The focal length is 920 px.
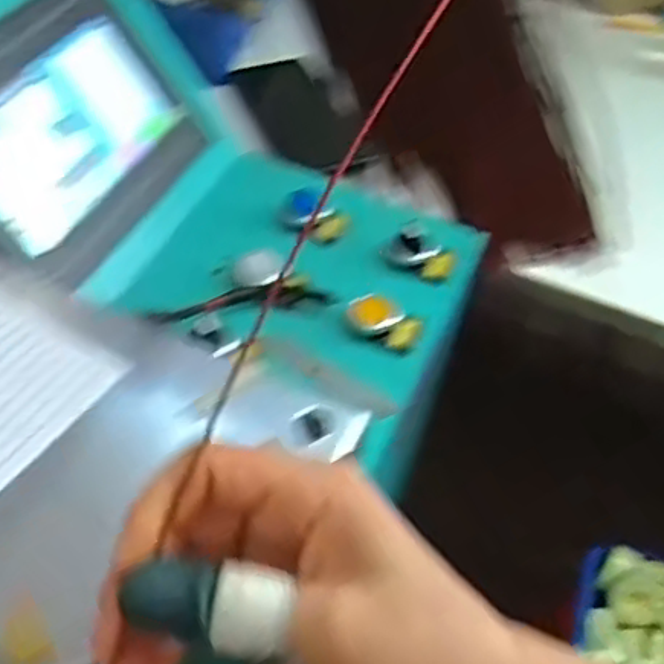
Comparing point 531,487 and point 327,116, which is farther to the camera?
point 531,487

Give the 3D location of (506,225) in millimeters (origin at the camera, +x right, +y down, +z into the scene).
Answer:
(150, -92, 790)

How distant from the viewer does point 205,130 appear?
698 millimetres

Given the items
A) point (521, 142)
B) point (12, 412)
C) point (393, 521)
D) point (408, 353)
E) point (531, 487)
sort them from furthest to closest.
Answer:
point (531, 487) → point (521, 142) → point (408, 353) → point (12, 412) → point (393, 521)

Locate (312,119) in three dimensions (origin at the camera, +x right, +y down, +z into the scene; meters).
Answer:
(-0.018, -0.192, 0.823)

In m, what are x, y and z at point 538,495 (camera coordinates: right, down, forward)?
(0.299, 0.236, 1.347)

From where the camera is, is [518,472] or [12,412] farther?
[518,472]

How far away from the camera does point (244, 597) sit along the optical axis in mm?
275

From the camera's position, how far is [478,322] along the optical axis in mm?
1316

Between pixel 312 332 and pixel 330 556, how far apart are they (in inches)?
12.42

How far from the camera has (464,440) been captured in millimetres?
1381

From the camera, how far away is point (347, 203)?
68.6cm

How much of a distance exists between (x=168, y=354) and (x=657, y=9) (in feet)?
2.432

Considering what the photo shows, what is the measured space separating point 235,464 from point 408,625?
7.1 cm

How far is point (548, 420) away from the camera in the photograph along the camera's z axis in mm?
1326

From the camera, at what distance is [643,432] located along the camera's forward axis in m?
1.264

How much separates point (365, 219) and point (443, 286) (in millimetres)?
79

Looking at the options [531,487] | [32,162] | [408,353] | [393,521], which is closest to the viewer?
[393,521]

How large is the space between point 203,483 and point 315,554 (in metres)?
0.041

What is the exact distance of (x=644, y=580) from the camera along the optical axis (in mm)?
740

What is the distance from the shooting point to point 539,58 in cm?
92.7

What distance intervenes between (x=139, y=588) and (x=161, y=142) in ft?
1.471

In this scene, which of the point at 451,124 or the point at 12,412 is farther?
the point at 451,124
